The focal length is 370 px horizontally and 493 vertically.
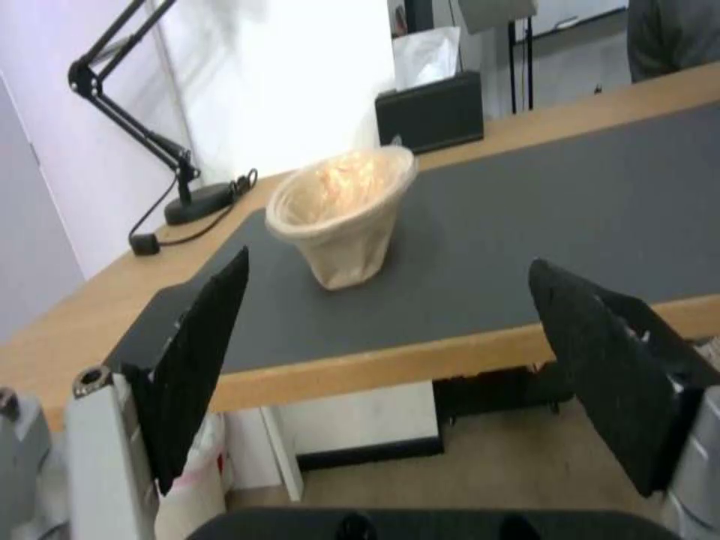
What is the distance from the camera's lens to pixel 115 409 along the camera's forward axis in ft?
0.23

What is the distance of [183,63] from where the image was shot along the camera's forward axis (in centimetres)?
84.9

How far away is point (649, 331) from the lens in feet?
0.26

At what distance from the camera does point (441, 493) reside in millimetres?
1075

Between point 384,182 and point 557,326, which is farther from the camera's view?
point 384,182

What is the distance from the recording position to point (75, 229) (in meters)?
0.98

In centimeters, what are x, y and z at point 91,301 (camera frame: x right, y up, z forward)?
(-37.0, -3.0, 50.3)

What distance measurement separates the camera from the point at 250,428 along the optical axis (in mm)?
1174

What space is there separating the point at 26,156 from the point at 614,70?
3209mm

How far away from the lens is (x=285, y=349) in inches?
12.24

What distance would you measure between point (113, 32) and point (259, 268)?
0.52 m

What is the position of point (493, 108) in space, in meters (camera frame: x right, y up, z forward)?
(0.989, 0.906, 2.684)

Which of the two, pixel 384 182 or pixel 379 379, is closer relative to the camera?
pixel 379 379

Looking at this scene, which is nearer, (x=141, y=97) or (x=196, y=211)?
(x=196, y=211)

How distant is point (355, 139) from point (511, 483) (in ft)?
2.75

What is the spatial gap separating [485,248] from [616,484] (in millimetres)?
932

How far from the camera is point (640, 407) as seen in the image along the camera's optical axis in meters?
0.08

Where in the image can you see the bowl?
[346, 211]
